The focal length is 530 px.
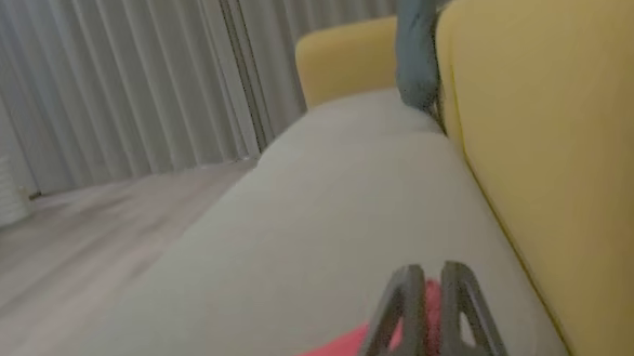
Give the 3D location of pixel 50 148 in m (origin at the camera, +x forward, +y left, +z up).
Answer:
(3.985, 1.741, 0.175)

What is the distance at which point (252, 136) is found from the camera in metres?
3.701

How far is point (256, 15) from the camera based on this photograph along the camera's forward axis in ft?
11.738

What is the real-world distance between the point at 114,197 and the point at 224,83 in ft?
3.179

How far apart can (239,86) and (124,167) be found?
39.13 inches

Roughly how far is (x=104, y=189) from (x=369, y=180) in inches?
123.16

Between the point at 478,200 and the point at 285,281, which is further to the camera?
the point at 478,200

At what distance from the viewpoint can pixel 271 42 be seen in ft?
11.819

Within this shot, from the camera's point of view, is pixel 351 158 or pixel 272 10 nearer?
pixel 351 158

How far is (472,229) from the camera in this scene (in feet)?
2.222

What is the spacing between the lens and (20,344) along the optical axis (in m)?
1.609

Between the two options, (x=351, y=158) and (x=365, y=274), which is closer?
(x=365, y=274)

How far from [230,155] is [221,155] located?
0.212ft

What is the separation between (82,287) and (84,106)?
2.203 meters

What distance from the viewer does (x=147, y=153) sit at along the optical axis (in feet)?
12.765

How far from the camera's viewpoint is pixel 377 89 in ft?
8.759

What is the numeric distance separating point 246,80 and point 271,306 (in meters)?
3.190

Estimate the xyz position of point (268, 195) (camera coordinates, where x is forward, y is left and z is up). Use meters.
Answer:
(1.049, 0.088, -0.035)

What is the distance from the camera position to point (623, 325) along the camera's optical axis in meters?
0.355

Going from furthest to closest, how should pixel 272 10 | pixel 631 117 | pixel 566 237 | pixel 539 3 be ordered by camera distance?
1. pixel 272 10
2. pixel 539 3
3. pixel 566 237
4. pixel 631 117

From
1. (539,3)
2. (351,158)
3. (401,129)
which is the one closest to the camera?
(539,3)

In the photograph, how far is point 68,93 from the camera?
12.714ft

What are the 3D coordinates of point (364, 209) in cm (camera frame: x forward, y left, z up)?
(81.5, -7.1, -4.8)
